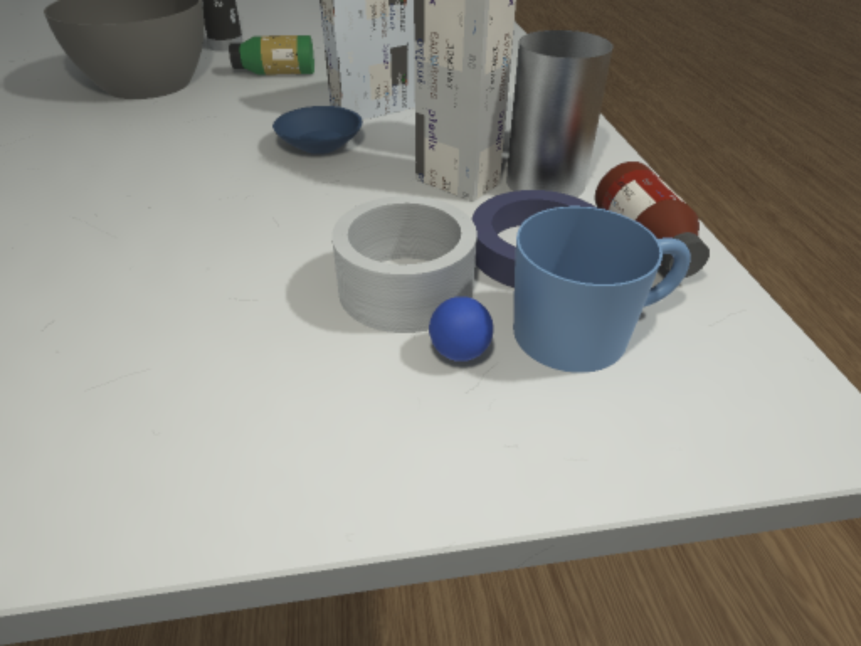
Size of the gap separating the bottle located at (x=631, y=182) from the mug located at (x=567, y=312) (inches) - 0.8 inches
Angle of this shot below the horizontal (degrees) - 41°
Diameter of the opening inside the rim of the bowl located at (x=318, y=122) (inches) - 3.2 inches
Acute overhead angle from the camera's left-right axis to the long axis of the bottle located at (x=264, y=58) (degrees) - 4°
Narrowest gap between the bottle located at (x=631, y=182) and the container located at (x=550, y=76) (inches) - 1.3 inches
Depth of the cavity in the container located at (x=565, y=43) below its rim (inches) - 4.5 inches
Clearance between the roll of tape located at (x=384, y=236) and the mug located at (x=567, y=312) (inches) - 1.2 inches
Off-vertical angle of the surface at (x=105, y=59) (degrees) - 17°
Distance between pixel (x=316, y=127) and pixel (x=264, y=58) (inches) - 7.2 inches
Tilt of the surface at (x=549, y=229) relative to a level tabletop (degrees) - 87°
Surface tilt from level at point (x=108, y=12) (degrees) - 80°
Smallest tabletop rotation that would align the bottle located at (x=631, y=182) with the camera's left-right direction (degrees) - 78°
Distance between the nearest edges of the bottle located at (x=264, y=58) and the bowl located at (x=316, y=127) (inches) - 5.9 inches
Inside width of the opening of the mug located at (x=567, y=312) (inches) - 3.2 inches
